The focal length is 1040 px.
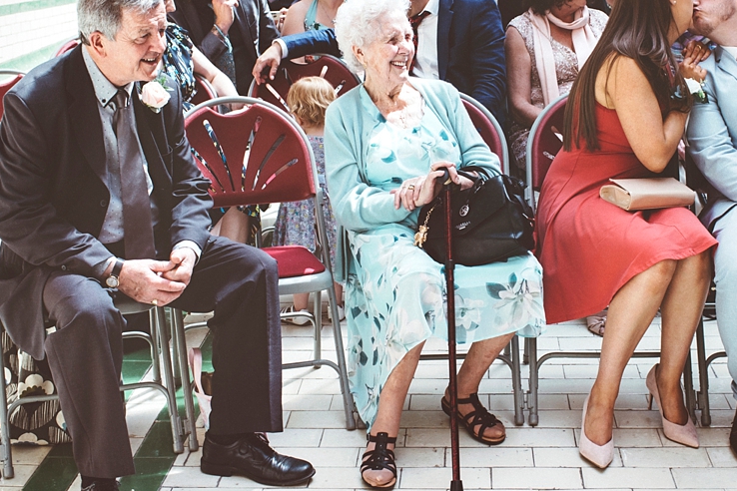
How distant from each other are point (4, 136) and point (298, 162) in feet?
3.26

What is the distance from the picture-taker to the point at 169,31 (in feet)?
14.1

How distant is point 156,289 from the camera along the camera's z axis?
297 centimetres

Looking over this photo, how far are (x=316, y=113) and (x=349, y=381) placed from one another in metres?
1.25

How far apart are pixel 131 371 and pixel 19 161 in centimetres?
123

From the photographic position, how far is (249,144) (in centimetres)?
359

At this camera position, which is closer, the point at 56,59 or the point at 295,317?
the point at 56,59

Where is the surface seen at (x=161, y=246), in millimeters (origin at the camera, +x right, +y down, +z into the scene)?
(-638, 3, 3263)

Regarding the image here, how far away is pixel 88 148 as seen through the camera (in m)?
2.99

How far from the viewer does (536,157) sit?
3633mm

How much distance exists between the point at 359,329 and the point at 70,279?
2.99 ft

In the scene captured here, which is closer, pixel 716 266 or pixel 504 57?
pixel 716 266

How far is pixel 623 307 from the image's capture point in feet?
10.2

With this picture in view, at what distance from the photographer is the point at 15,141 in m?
2.90

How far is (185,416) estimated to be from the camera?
3485mm

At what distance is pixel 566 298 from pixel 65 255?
1.50m

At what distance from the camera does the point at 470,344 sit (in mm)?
3387

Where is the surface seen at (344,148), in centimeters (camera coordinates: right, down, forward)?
(-8, -31, 327)

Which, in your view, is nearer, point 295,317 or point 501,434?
point 501,434

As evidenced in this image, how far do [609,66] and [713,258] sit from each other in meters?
0.68

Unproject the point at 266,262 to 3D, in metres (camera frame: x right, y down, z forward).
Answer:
(-0.30, 0.05, 3.15)
